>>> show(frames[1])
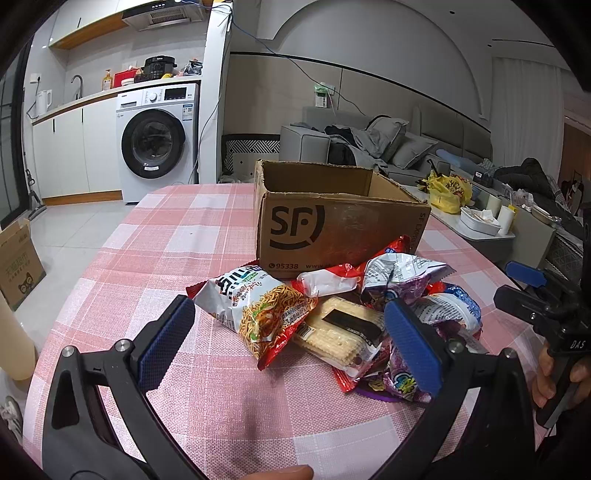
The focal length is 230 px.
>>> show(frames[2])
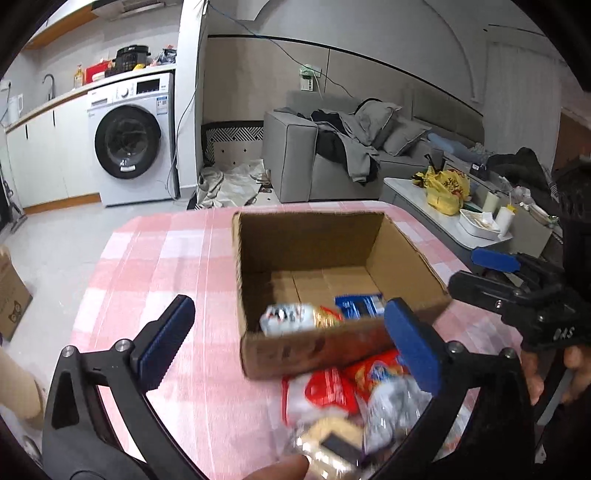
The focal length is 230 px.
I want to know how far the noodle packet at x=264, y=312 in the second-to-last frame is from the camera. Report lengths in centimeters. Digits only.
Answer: 19.2
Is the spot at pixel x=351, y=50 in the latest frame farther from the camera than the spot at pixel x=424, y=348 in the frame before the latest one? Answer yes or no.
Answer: Yes.
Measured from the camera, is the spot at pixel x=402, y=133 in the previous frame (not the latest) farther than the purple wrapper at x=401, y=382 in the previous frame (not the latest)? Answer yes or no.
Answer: Yes.
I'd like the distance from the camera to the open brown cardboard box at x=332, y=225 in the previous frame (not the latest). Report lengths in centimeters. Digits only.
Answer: 27.8
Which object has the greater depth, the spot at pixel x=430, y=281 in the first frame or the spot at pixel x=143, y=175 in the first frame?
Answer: spot at pixel x=143, y=175 in the first frame
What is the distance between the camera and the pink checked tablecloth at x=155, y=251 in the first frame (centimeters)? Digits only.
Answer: 33.1
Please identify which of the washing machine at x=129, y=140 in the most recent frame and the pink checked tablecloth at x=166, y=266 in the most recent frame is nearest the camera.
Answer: pink checked tablecloth
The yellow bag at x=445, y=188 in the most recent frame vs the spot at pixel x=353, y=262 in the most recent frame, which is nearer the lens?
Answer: spot at pixel x=353, y=262 in the most recent frame
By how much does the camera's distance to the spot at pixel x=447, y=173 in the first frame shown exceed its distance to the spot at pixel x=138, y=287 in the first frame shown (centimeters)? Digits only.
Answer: 180.7
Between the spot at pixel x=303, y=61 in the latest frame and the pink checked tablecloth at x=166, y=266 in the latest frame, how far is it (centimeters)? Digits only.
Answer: 225.1
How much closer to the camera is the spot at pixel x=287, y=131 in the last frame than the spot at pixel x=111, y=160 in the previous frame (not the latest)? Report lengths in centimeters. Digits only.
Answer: 28.6
